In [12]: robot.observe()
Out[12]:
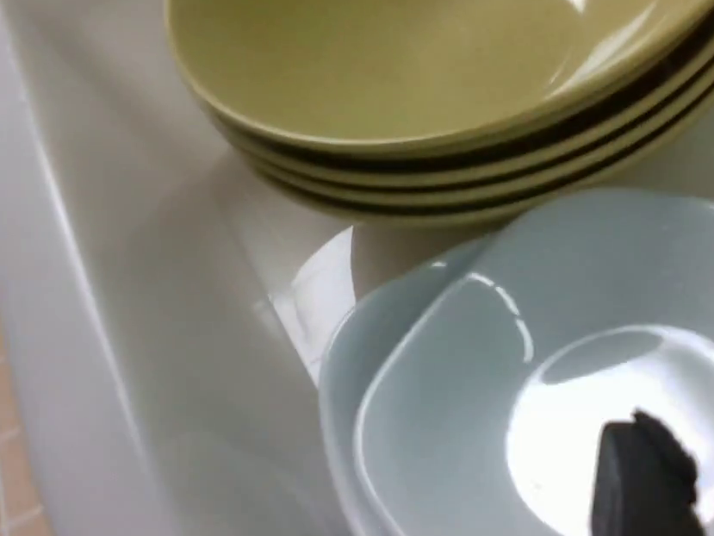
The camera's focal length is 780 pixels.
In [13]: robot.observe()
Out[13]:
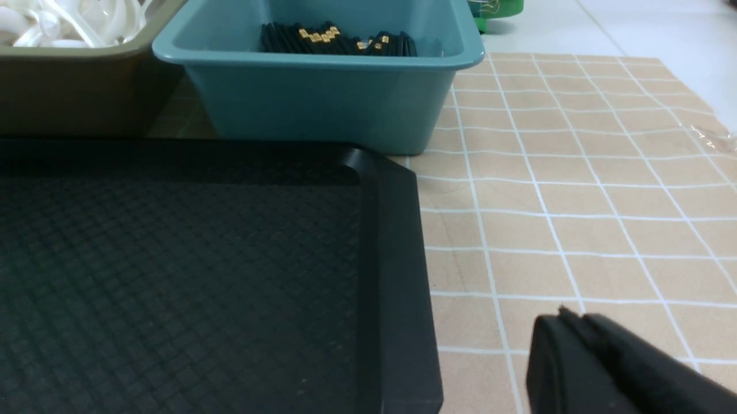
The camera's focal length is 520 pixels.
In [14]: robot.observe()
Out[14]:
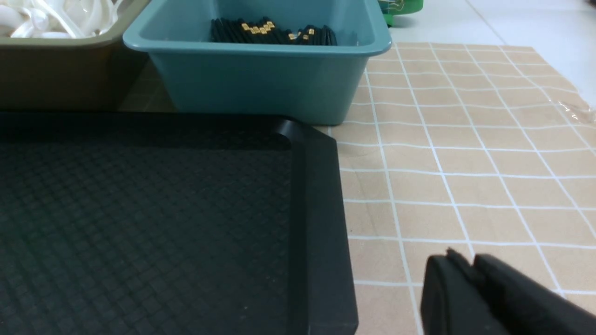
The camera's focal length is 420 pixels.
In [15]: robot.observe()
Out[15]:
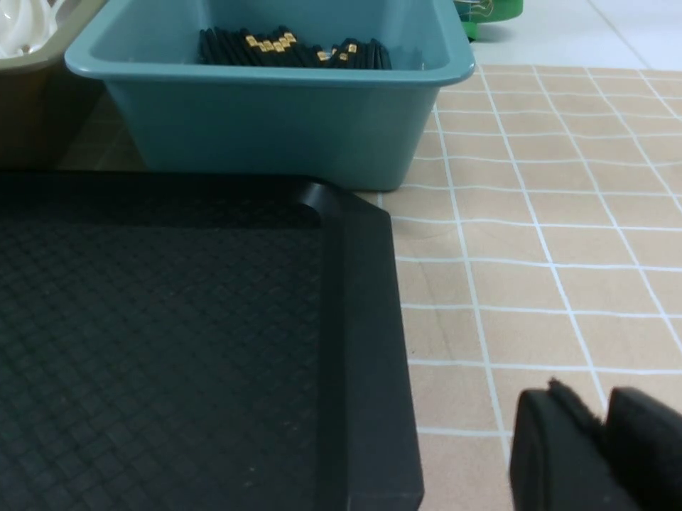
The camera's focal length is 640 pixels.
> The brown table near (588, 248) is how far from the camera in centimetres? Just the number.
37.5
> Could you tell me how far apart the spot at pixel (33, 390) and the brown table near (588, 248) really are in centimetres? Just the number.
30.0
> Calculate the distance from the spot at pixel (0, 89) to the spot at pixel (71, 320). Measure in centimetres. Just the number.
13.9
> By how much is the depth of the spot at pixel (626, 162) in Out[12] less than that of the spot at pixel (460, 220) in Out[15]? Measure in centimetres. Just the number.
16.3
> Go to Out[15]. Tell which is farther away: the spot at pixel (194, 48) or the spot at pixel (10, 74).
spot at pixel (194, 48)
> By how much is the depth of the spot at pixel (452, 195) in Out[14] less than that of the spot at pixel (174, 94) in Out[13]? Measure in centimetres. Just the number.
14.3
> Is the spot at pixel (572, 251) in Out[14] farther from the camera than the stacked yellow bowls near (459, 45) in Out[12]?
no
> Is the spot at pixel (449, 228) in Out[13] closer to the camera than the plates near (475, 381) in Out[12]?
no
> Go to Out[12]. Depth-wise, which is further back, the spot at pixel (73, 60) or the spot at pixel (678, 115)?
spot at pixel (73, 60)
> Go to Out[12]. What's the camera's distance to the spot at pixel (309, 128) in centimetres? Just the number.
30.1
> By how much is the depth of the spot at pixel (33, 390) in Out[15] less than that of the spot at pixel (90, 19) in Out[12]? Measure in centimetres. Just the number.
9.2
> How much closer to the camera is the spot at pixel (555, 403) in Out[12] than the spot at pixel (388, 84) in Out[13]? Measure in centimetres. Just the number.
10.3
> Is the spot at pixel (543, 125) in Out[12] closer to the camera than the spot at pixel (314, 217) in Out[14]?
yes
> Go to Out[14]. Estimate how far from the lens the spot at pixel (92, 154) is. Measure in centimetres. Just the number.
37.0
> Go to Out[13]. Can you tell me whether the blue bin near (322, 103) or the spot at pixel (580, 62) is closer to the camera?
blue bin near (322, 103)
